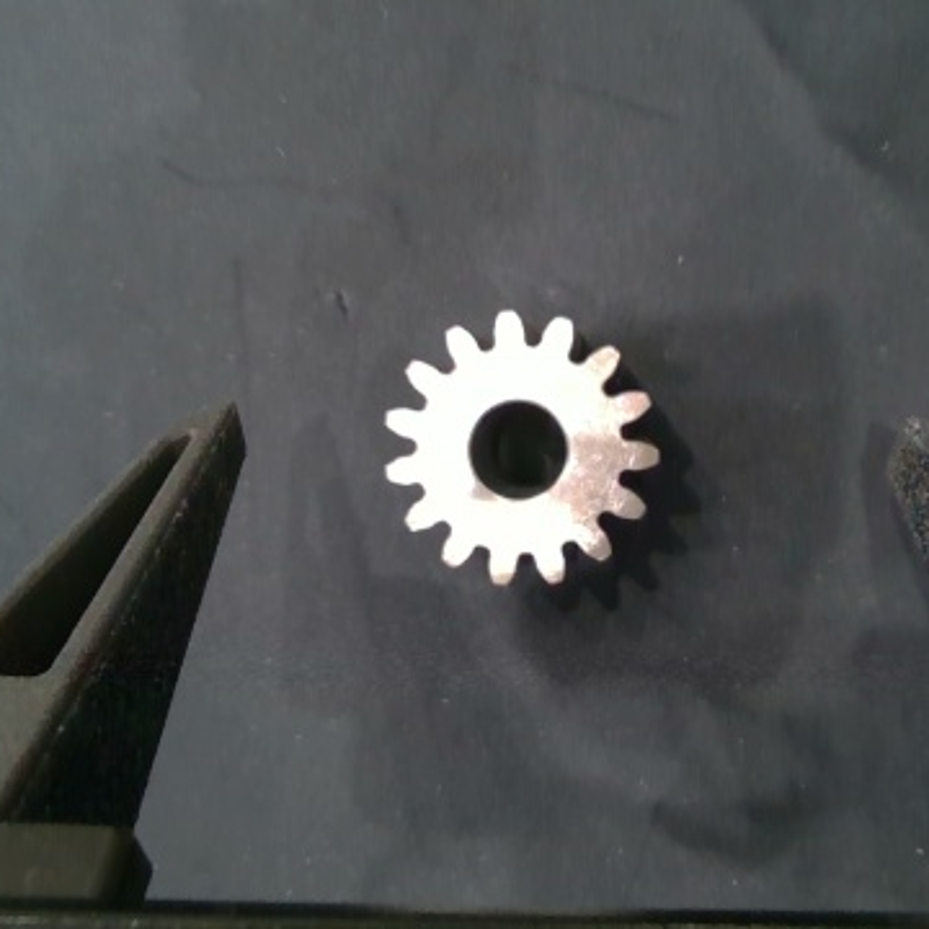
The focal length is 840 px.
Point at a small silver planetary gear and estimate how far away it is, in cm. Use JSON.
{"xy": [517, 463], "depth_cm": 15.2}
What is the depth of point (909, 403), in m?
0.14
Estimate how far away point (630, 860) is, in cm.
15.7
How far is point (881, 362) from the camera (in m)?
0.14
